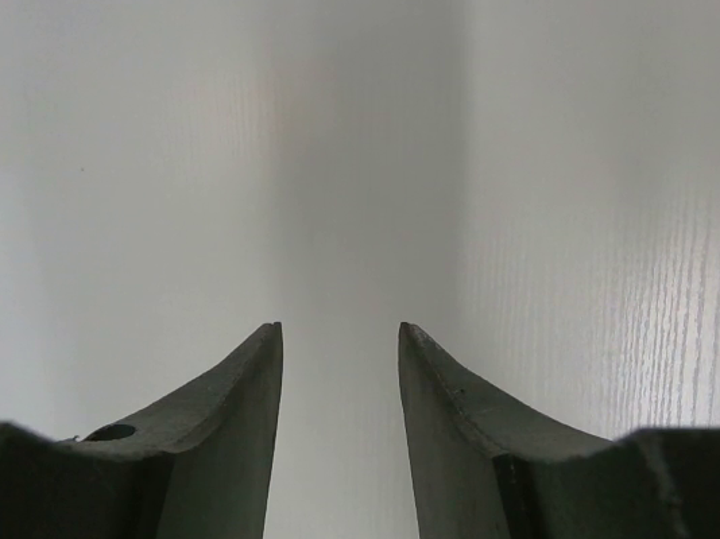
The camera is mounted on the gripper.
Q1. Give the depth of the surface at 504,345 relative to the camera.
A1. 26 centimetres.

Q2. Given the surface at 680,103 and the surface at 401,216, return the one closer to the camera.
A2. The surface at 680,103.

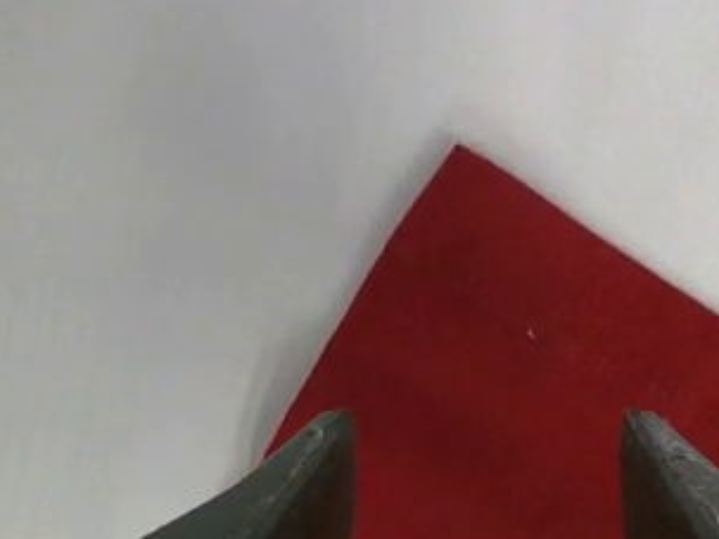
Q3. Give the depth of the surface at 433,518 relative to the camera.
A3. 18 centimetres.

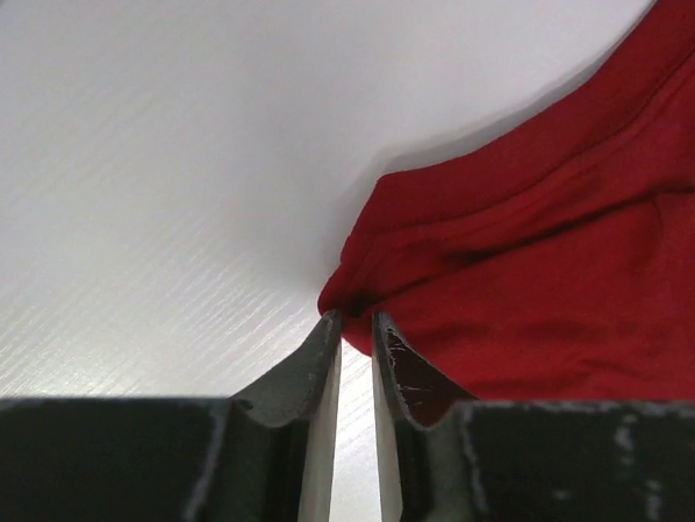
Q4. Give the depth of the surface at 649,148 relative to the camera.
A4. 15 centimetres.

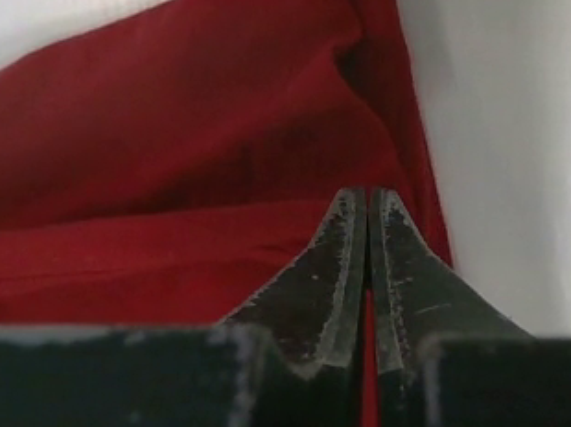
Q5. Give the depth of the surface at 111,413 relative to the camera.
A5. 3 centimetres.

